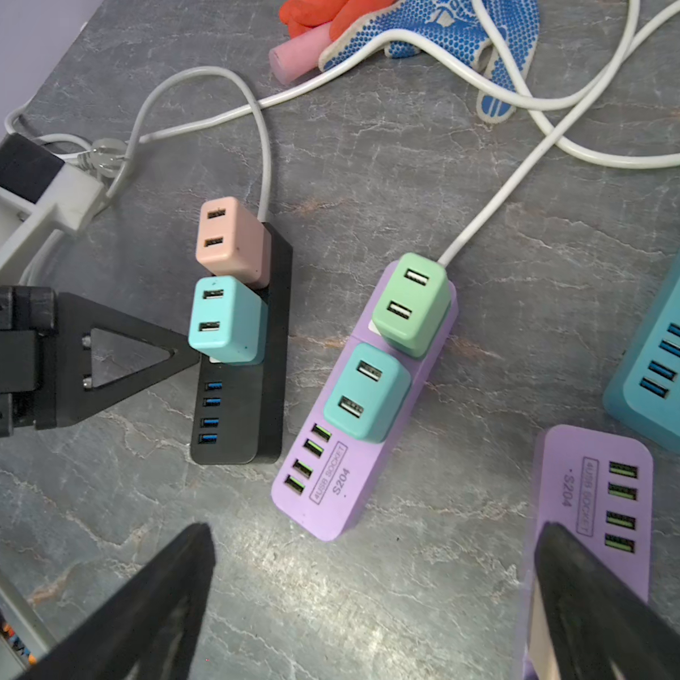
> If a flashlight at the teal plug @ column 223, row 320 were aimed straight at the purple power strip @ column 341, row 489, which way across the photo would its beam point, left or right?
(A) right
(B) left
(A) right
> Numbering the items starting from the image's left edge, which gets number 1, the peach plug @ column 230, row 241 or the purple power strip @ column 341, row 489?
(A) the purple power strip
(B) the peach plug
(B) the peach plug
> If the teal plug @ column 223, row 320 slid straight toward the gripper, which way would it move across this image, left or right?
(A) right
(B) left
(A) right
> To drag a selection box from the center of the peach plug @ column 230, row 241 to the center of the black power strip @ column 243, row 423 in top-origin pixel coordinates, would the y displacement be negative or positive?
(A) negative
(B) positive
(B) positive
